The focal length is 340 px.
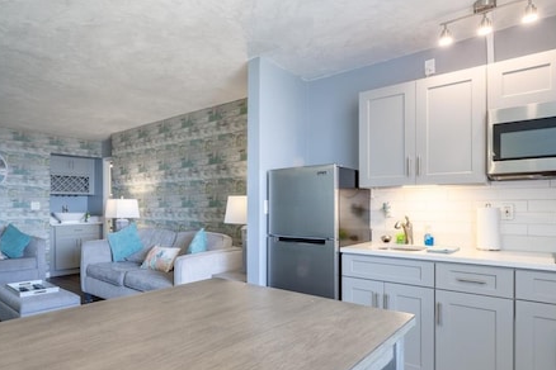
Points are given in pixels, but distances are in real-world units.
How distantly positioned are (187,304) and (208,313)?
0.14 m

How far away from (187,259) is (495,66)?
9.18 ft

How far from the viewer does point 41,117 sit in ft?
15.6

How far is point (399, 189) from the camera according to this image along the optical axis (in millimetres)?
2999

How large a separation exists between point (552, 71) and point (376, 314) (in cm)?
204

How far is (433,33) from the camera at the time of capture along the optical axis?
2.68m

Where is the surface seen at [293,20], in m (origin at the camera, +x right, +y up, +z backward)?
(0.10, 1.11, -2.44)

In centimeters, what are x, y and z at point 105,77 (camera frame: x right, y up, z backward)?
(-174, 107, -340)

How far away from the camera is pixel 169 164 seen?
16.6 feet

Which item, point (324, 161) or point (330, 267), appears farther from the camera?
point (324, 161)

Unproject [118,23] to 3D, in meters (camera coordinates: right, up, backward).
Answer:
(-1.13, 1.13, -2.41)

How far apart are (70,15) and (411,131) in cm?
253

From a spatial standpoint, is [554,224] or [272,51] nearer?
[554,224]

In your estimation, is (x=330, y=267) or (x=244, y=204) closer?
(x=330, y=267)

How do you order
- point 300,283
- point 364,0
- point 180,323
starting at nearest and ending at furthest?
point 180,323 < point 364,0 < point 300,283

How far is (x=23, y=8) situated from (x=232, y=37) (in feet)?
4.54

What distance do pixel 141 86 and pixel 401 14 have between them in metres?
2.62

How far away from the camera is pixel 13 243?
462cm

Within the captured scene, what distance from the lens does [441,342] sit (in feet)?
7.25

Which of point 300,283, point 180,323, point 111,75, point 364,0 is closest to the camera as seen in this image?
point 180,323

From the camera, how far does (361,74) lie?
3.25 meters

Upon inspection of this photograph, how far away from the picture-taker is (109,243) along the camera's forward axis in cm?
426

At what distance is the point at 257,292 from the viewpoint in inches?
56.5
